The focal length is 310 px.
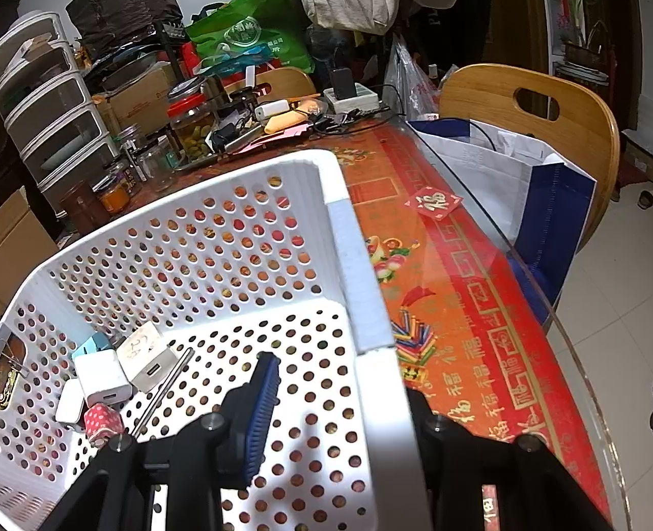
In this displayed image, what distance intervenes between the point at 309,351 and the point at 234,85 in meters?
1.036

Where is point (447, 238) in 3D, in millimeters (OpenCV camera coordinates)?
(115, -27, 281)

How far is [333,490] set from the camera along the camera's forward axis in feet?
0.460

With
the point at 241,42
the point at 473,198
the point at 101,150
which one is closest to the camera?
the point at 473,198

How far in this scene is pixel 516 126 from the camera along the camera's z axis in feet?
1.510

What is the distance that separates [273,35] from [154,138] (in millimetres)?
592

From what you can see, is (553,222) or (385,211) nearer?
(385,211)

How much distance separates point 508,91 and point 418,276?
1.525ft

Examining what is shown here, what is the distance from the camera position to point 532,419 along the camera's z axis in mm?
148

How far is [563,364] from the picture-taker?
164 mm

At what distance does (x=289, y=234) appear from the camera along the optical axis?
0.684ft

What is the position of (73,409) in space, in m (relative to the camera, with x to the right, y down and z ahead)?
(-0.217, 0.119, 0.180)

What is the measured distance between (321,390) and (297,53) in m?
1.085

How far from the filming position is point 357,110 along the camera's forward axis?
54.6 centimetres

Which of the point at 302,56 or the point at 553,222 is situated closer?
the point at 553,222

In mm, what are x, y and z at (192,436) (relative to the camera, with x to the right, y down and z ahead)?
(-36, 45, 68)

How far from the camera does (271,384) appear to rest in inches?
4.04

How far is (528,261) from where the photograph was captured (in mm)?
457

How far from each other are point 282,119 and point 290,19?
0.663 metres

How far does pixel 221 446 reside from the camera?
0.229 ft

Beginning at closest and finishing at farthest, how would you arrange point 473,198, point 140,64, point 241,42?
point 473,198, point 140,64, point 241,42

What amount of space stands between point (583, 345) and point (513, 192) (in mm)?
859

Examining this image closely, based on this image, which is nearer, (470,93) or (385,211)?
(385,211)
